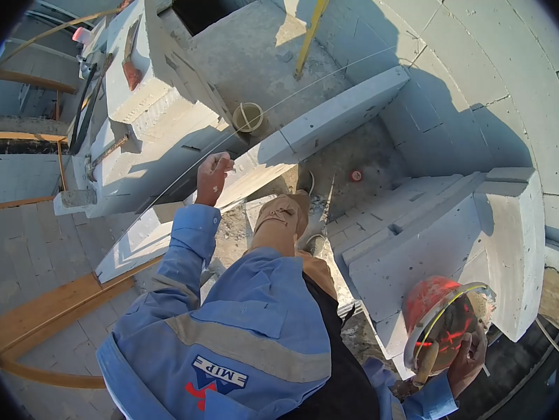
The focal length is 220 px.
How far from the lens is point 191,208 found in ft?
1.478

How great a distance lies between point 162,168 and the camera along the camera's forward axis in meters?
0.893

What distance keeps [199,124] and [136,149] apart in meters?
0.257

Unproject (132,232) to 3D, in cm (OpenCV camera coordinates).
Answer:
(-55.2, 8.2, 66.2)

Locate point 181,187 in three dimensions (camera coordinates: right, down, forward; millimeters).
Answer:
(-594, -139, 1199)

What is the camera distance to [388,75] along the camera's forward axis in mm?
647

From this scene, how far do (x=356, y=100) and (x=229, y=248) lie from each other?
117.7 centimetres

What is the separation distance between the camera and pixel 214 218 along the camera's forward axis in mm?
471

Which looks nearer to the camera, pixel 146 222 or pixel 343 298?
pixel 146 222

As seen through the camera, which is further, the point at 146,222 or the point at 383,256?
the point at 146,222

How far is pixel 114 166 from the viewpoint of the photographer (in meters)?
0.556

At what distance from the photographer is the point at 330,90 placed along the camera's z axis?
48.46 inches

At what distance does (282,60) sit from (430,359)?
5.654ft

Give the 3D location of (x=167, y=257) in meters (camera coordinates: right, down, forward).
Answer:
(-0.233, 0.098, 0.393)

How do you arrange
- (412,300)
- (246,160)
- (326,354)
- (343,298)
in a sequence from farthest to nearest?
(343,298)
(246,160)
(412,300)
(326,354)

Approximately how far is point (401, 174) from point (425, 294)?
987 mm

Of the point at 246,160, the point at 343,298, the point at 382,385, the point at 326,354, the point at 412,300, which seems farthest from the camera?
the point at 343,298

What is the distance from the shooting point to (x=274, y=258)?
56.8 centimetres

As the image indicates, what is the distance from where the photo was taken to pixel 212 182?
47.2 cm

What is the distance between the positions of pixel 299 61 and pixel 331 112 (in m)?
0.661

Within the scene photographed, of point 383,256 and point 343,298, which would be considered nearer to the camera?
point 383,256

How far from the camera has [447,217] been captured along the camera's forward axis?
46.2cm

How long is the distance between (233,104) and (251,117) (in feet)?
1.065
